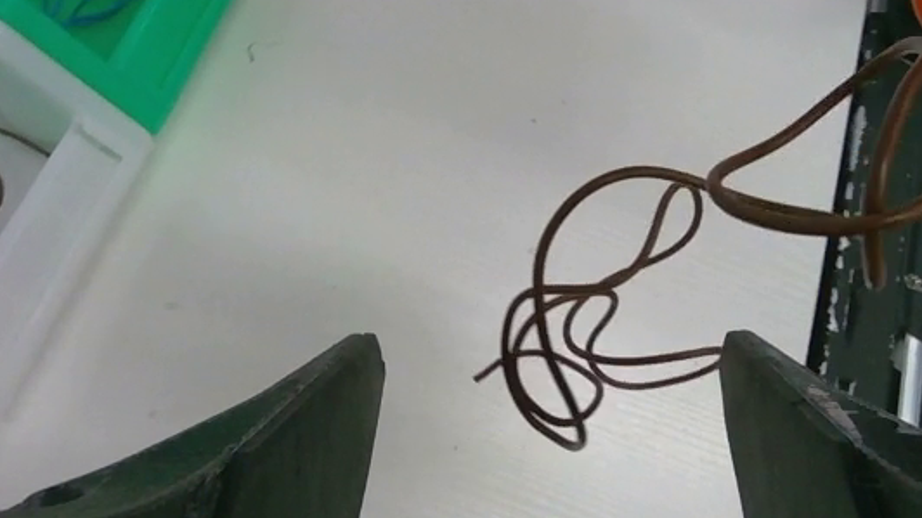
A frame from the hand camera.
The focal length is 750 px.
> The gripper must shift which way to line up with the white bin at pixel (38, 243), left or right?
left
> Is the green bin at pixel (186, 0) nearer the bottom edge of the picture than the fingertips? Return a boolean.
False
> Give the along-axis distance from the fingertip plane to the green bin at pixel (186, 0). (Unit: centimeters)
19.6
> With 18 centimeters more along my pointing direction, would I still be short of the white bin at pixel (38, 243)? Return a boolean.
False
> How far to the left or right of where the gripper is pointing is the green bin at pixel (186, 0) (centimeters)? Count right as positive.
-15.1
